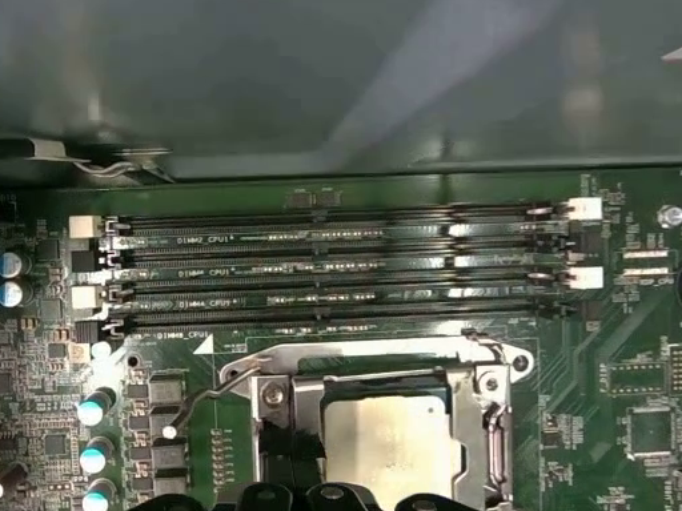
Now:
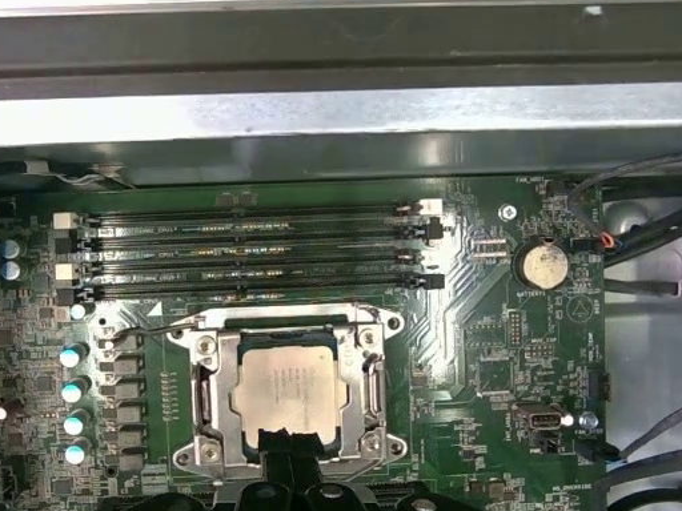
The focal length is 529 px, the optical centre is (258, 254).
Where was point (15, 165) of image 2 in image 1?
[14, 145]
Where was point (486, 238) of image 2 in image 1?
[641, 250]
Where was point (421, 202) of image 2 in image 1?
[570, 203]
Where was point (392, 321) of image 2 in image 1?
[517, 360]
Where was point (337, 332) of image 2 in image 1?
[451, 376]
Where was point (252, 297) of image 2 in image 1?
[334, 329]
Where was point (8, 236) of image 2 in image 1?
[7, 247]
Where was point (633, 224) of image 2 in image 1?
out of view
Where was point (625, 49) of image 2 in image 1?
out of view
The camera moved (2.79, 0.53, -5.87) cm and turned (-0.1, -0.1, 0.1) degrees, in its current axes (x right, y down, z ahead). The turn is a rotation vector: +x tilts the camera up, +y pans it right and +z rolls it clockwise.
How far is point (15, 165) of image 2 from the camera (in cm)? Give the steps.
Same point in image 1: (14, 145)
Lens distortion: small
Without the rotation = (14, 145) rotated by (0.1, 0.1, -0.1) degrees = (15, 145)
Disparity in y = 145 − 165 = -20 px
Pixels from centre = 145 − 254 = -109 px
Depth = (focal length × move down − pixels from centre × move ahead) ÷ disparity = (529 × 0.53 − (-109) × (-5.87)) ÷ (-20) = (280.37 − 639.83) ÷ (-20) = -359.46 ÷ (-20) = 18.0 cm
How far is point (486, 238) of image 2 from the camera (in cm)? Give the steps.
Same point in image 1: (641, 250)
Lens distortion: small
Without the rotation = (641, 250) rotated by (0.1, 0.1, -0.1) degrees = (642, 248)
Disparity in x = 642 − 486 = 156 px
Pixels from centre = 642 − 258 = 384 px
Depth = (focal length × move right − pixels from centre × move ahead) ÷ disparity = (529 × 2.79 − 384 × (-5.87)) ÷ 156 = (1475.91 − (-2254.08)) ÷ 156 = 3729.99 ÷ 156 = 23.9 cm
